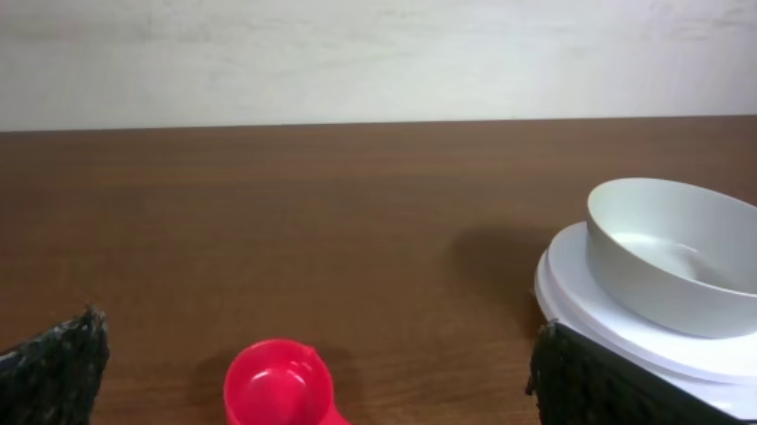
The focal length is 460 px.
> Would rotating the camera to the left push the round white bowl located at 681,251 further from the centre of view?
Yes
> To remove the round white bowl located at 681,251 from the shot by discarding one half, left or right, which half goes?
Right
